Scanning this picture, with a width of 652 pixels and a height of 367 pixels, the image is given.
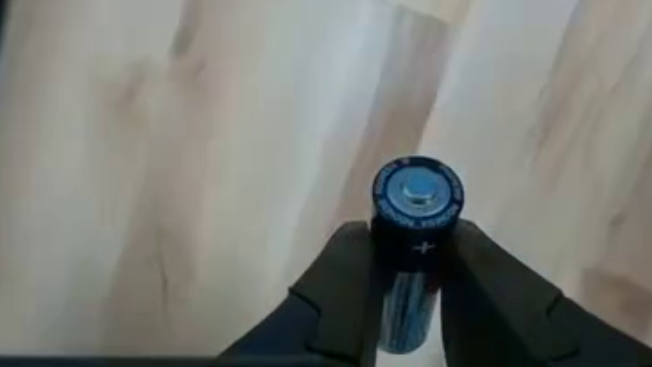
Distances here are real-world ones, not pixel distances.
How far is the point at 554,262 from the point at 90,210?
0.776ft

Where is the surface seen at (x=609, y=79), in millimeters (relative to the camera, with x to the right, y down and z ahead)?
(124, -45, 245)

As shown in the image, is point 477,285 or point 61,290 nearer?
point 477,285

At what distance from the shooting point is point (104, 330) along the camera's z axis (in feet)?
1.075

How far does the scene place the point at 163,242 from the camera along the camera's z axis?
309mm

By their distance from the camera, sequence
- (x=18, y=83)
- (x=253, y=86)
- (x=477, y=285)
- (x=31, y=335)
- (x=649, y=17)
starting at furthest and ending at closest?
1. (x=31, y=335)
2. (x=18, y=83)
3. (x=253, y=86)
4. (x=649, y=17)
5. (x=477, y=285)

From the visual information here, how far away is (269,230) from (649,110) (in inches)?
7.27

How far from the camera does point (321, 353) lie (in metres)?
0.062

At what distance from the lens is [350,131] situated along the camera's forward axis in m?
0.275

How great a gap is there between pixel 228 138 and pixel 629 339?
0.798 feet

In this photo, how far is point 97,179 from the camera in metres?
0.309

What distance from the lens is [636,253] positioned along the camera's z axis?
0.257 metres

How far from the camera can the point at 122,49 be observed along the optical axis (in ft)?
0.957

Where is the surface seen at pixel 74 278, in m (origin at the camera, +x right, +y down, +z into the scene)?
(-0.136, 0.051, 0.325)

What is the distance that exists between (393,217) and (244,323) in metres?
0.234

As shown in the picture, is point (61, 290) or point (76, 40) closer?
point (76, 40)

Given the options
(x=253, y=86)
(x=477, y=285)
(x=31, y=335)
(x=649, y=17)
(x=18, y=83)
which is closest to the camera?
(x=477, y=285)

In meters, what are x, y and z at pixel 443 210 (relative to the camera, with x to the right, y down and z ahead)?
(0.018, 0.004, 0.090)

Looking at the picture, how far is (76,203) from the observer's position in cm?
31.5

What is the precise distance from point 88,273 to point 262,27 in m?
0.164

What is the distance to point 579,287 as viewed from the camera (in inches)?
10.47

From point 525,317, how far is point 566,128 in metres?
0.207

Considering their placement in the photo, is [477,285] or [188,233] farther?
[188,233]
